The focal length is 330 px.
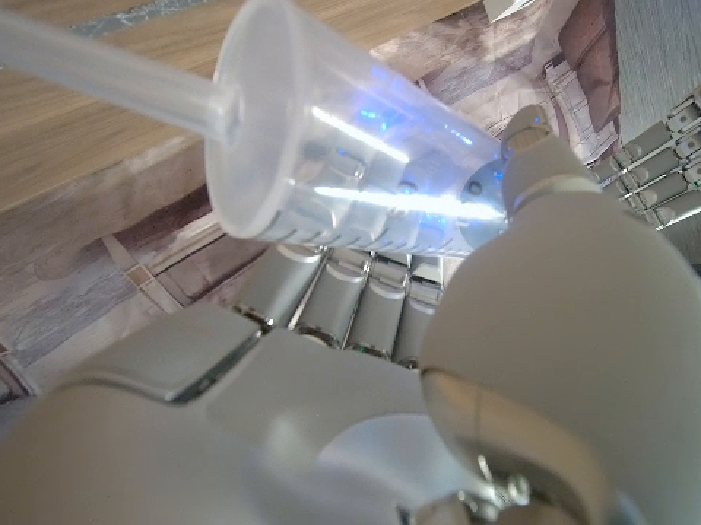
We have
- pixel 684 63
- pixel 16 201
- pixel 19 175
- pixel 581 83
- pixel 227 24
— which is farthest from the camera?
pixel 684 63

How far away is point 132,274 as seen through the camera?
0.469 metres

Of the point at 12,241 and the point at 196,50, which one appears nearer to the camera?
the point at 196,50

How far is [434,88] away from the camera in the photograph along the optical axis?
67.3cm

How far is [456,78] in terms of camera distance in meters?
0.678

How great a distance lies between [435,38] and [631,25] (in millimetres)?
1370

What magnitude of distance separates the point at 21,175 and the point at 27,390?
0.253 metres

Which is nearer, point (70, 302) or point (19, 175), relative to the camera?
point (19, 175)

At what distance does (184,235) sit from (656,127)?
0.536m

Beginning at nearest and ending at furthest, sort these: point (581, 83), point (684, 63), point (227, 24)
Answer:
point (227, 24), point (581, 83), point (684, 63)

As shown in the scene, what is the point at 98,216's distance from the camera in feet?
1.533

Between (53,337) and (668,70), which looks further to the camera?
(668,70)

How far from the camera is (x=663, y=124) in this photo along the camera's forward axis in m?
0.242

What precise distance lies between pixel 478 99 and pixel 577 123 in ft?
0.990

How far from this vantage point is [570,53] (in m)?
0.760

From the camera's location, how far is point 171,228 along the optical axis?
0.477 m

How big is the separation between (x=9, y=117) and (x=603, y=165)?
19.42 inches

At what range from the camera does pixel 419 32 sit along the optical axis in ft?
2.114

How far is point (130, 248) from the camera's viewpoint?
465mm

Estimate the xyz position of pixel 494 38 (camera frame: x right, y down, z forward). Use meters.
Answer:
(0.319, -0.455, 0.694)

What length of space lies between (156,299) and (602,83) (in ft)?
3.483

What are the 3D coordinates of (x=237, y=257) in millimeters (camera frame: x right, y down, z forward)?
(-155, -6, 490)

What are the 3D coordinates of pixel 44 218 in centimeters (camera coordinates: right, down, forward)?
(-36.6, -4.9, 45.8)
